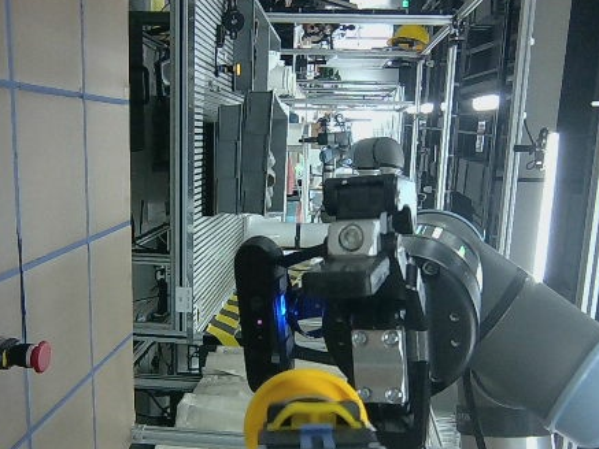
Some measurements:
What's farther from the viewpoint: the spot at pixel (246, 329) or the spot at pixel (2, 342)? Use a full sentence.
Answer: Comparing the spot at pixel (246, 329) with the spot at pixel (2, 342), the object at greater depth is the spot at pixel (2, 342).
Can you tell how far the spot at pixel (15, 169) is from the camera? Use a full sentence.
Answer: From the viewpoint of this photo, the spot at pixel (15, 169) is 81.3 cm away.
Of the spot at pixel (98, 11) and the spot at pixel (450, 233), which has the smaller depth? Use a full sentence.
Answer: Looking at the spot at pixel (98, 11) and the spot at pixel (450, 233), the camera sits closer to the spot at pixel (450, 233).
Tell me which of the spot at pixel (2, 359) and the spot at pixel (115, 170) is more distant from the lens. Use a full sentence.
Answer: Between the spot at pixel (2, 359) and the spot at pixel (115, 170), the more distant from the lens is the spot at pixel (115, 170).
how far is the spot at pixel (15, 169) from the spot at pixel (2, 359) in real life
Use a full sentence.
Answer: The actual distance between the spot at pixel (2, 359) and the spot at pixel (15, 169) is close to 24.7 cm.
